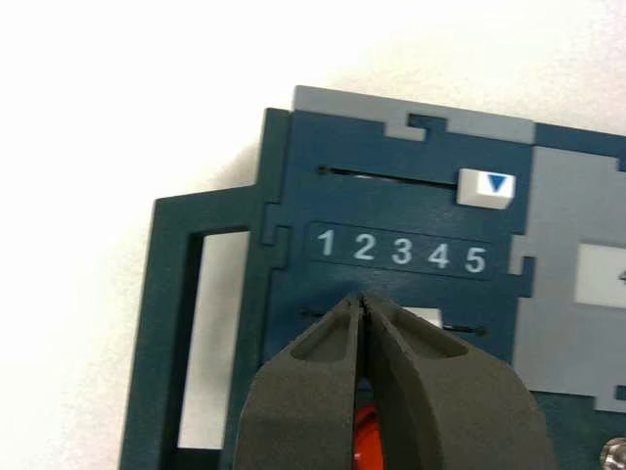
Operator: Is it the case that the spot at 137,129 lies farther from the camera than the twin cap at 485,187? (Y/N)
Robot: Y
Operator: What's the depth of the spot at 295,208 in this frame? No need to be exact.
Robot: ~0.16 m
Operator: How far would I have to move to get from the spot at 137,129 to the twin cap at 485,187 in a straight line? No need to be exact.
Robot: ~0.20 m
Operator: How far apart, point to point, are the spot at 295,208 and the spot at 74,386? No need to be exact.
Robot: ~0.18 m
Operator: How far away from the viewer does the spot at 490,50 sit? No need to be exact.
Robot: ~0.26 m
